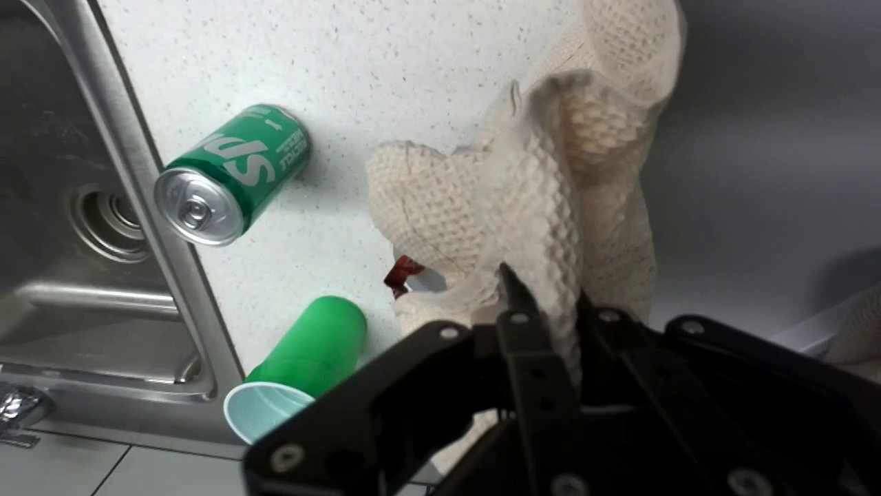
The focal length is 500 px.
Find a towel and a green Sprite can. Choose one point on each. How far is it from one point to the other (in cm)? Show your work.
Towel: pixel (527, 202), depth ≈ 14.1 cm
Green Sprite can: pixel (218, 184), depth ≈ 28.0 cm
Difference in the image plane ≈ 15.1 cm
Depth difference = 28.0 - 14.1 = 13.9 cm
Total distance = √(difference in the image plane² + depth difference²) = √(15.1² + 13.9²) = 20.5 cm
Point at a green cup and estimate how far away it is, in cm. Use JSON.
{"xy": [310, 362], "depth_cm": 38.5}
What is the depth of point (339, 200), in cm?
39.6
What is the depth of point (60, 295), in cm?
68.6
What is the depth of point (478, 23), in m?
0.307
